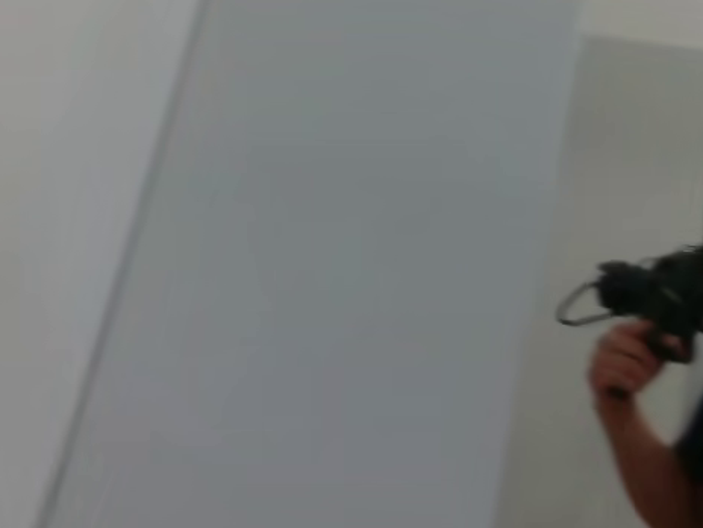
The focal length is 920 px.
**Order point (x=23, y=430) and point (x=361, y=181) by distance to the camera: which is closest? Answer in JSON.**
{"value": "point (x=23, y=430)"}

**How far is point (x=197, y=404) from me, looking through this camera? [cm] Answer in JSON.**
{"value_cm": 82.7}

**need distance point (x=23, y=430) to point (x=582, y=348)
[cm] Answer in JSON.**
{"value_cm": 122.5}

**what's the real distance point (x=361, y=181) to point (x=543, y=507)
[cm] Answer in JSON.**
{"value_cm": 100.4}

